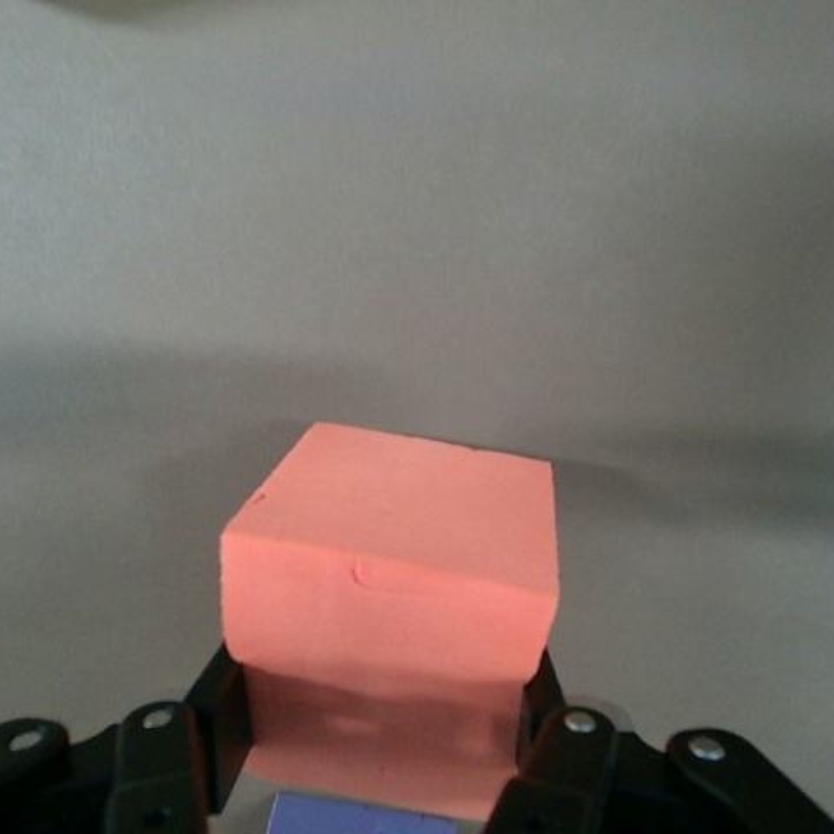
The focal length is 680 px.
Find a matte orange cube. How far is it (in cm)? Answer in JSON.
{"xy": [391, 560], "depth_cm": 11.1}
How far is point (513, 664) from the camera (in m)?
0.12
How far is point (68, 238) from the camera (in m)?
0.20
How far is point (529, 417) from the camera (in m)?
0.21
